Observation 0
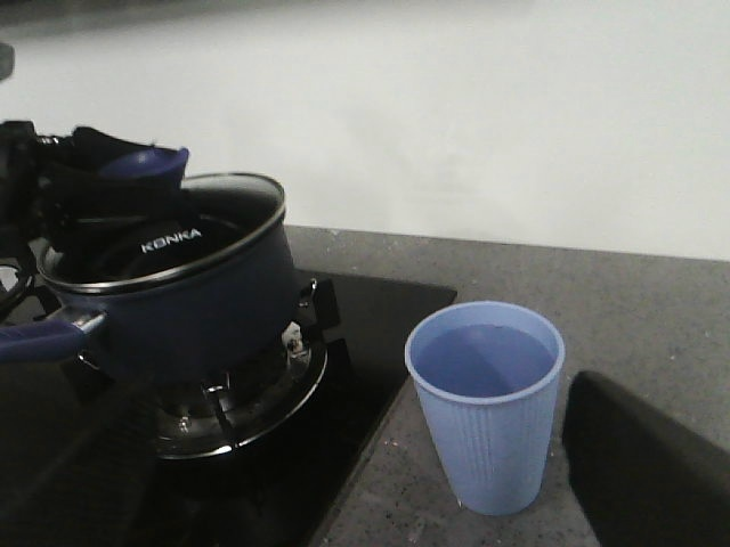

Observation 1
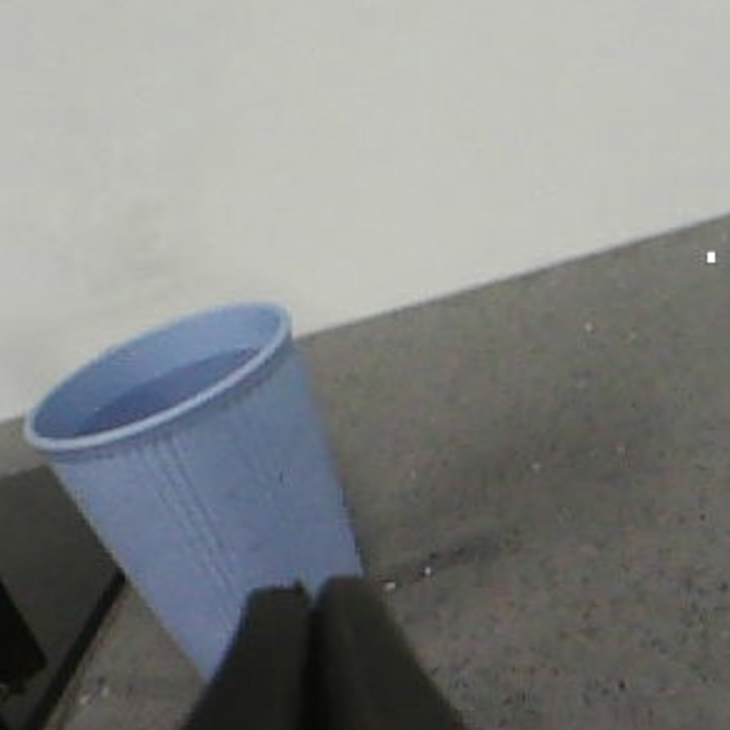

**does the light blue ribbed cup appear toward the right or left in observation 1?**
Left.

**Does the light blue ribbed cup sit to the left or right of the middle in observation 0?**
Right.

